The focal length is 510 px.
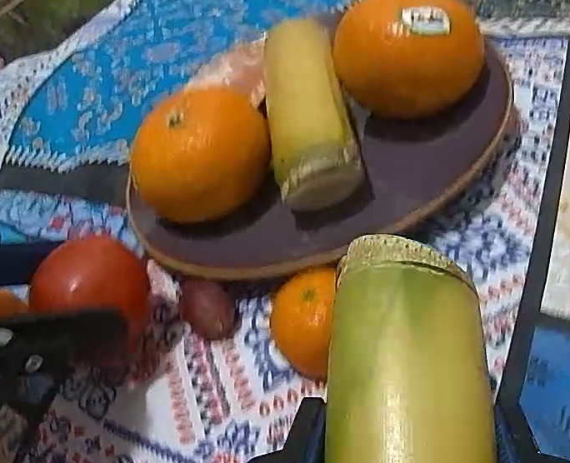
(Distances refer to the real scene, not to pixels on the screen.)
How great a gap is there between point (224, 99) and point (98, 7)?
4.856 ft

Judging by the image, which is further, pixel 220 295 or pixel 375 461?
pixel 220 295

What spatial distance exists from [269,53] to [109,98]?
17.5 cm

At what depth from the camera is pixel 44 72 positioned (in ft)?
1.348

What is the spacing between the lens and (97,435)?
0.178 metres

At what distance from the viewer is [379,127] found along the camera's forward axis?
0.236 meters

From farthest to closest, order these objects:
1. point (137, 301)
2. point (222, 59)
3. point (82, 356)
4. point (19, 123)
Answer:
point (19, 123) → point (222, 59) → point (137, 301) → point (82, 356)

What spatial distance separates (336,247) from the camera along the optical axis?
7.35 inches

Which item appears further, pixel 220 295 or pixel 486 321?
pixel 220 295

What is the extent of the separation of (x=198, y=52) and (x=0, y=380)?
294 mm

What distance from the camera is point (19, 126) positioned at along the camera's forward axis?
383 mm

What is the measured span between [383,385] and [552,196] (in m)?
0.138

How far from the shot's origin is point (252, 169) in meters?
0.219

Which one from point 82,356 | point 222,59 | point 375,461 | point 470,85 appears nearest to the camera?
point 375,461

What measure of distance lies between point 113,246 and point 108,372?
0.172 feet

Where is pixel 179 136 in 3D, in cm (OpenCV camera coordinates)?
(-4.5, -4.0, 21.3)

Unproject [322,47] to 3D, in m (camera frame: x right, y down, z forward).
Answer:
(0.015, -0.089, 0.239)

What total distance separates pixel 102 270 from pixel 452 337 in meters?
0.127

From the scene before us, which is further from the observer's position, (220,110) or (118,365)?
(220,110)

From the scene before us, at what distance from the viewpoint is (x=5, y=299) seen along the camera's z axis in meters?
0.229

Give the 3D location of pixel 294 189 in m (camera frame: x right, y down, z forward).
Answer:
(0.003, -0.016, 0.196)

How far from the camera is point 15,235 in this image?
29.7 centimetres

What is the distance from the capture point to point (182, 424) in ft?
0.560
